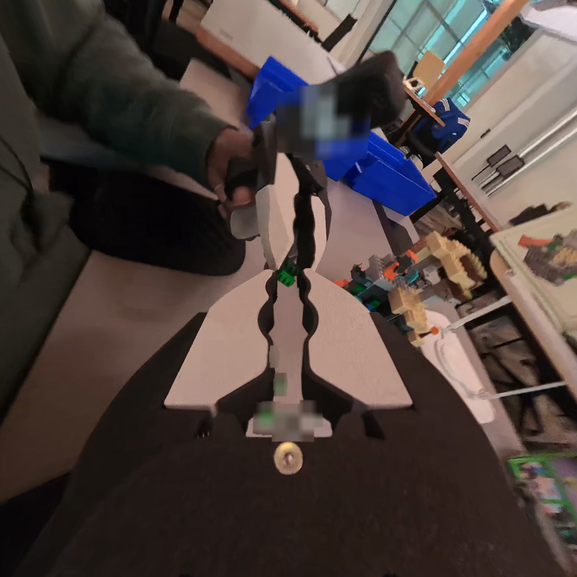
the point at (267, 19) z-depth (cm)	105.1
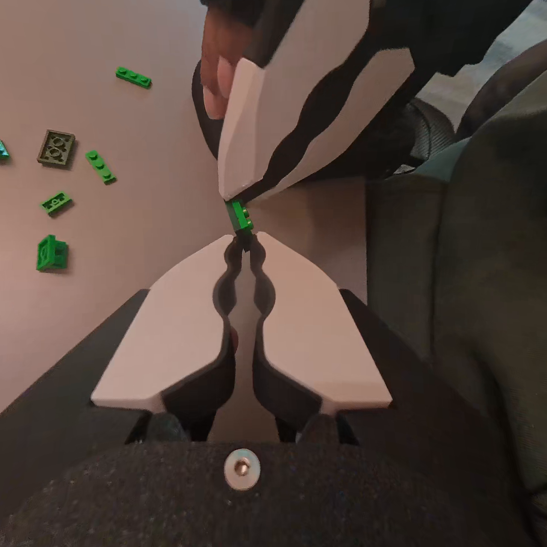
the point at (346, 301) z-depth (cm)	9.3
